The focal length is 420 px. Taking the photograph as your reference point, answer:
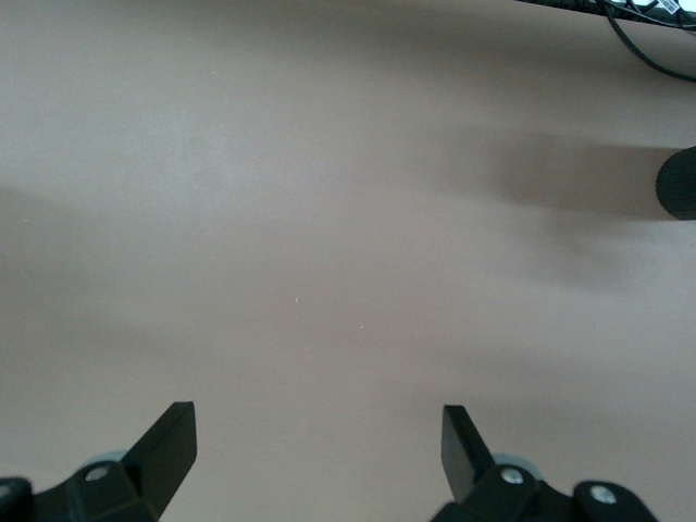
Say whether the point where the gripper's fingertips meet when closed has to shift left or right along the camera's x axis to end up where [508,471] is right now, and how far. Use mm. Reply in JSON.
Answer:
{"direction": "right", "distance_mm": 51}

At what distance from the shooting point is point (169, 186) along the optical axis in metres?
0.587

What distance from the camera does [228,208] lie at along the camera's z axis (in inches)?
23.07

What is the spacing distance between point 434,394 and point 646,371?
0.966 ft

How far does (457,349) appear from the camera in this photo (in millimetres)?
586

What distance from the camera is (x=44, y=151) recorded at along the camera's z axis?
591 millimetres

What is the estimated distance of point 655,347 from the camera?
1.886ft

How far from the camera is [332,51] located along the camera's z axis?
1.857ft

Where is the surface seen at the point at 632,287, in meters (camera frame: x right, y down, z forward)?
(0.385, 0.034, 0.571)

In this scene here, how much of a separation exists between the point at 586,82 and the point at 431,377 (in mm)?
452

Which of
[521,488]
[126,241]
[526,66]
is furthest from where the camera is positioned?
[126,241]

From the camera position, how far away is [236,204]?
58.5cm

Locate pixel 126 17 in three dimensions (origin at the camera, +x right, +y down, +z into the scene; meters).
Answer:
(-0.309, -0.337, 0.574)

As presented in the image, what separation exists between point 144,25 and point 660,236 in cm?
76.3

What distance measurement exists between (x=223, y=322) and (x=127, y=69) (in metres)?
0.377

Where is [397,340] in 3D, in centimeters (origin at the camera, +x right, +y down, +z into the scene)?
(6.5, 10.9, 58.9)

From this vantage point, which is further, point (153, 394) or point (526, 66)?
point (153, 394)

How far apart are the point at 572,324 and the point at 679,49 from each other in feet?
1.270

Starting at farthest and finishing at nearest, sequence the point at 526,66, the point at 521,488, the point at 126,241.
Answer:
the point at 126,241
the point at 526,66
the point at 521,488

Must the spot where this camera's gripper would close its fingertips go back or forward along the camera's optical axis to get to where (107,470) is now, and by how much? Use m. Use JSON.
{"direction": "back", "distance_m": 0.056}

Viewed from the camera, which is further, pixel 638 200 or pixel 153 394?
pixel 153 394

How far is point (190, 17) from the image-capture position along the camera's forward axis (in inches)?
22.46

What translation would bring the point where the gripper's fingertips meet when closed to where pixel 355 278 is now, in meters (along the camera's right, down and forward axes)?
(0.017, -0.037, 0.422)

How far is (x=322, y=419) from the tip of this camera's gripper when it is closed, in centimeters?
46.8

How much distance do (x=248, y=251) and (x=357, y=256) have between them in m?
0.152

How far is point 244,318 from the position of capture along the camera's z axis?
59.6 cm
